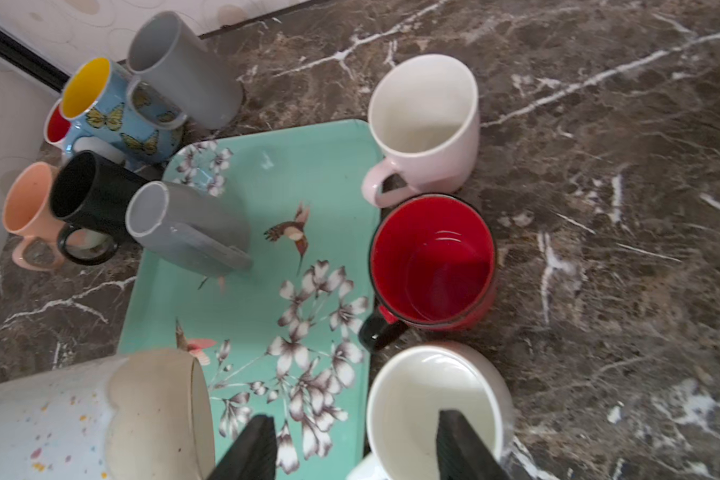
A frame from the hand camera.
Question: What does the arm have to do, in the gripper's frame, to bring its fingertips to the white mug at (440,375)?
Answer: right 5.2 centimetres, down 8.9 centimetres and forward 10.0 centimetres

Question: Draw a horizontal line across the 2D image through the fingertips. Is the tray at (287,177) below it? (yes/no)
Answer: no

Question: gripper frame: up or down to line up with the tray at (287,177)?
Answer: down

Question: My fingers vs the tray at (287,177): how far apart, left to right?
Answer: left 8.2 centimetres

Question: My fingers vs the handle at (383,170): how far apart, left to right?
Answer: right 2.0 centimetres

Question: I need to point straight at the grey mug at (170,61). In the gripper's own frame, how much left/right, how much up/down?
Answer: left 20.7 centimetres and up 6.4 centimetres

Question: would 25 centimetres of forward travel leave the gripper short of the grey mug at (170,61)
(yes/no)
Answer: yes

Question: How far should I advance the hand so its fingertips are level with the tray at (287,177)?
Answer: 33.5 centimetres

